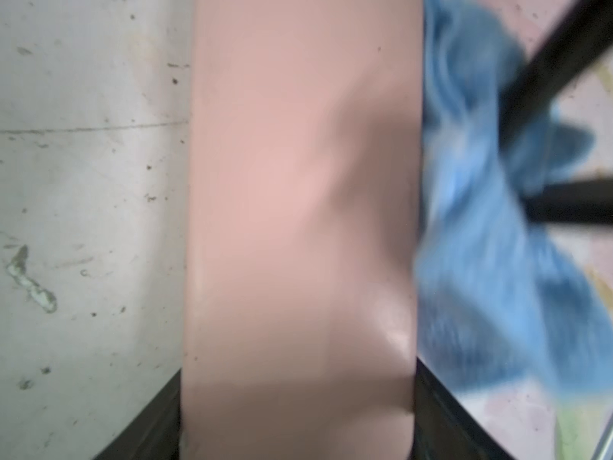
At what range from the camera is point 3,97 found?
78 millimetres

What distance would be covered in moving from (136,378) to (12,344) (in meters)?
0.038

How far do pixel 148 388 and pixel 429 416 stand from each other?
0.095 metres

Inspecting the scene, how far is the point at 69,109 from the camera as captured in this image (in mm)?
83

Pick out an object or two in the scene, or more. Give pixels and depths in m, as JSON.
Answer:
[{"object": "eyeglass case", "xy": [296, 198], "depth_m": 0.073}]

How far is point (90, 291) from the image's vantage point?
0.087 meters

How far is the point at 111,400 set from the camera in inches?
3.53

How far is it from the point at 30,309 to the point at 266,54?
0.107 m

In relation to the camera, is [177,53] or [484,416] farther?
[484,416]

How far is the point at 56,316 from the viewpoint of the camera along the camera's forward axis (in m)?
0.084

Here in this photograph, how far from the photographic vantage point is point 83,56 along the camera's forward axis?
84 mm

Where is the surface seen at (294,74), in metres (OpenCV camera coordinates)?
(-0.004, -0.042, 0.074)

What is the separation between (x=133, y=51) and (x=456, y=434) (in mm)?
150

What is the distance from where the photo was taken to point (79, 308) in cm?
8.6

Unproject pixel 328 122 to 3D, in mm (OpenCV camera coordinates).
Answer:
(6, -29, 74)

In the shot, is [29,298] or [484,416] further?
[484,416]

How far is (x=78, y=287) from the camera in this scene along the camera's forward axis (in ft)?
0.281
